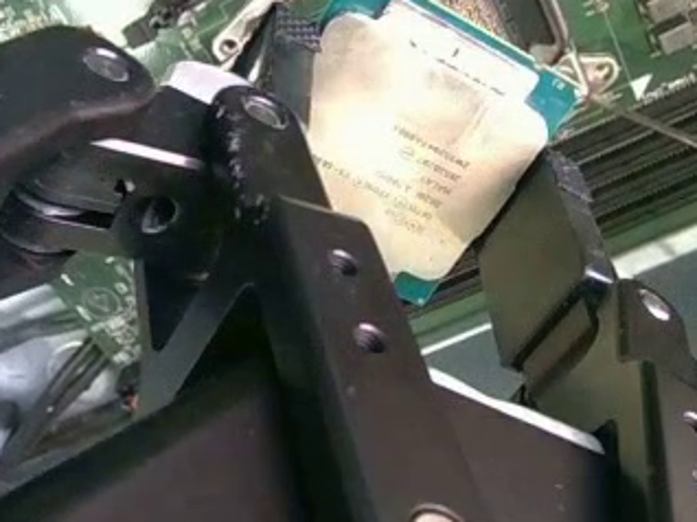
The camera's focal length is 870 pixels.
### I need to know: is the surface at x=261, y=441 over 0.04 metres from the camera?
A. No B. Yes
B

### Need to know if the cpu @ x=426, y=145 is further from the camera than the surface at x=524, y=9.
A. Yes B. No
B

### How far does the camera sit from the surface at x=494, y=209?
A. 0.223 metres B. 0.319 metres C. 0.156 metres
C

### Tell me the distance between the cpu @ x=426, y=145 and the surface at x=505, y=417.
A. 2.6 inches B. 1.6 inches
A

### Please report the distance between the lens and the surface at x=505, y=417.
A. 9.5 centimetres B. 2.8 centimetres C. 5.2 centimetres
A

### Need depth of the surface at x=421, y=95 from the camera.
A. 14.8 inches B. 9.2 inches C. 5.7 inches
C

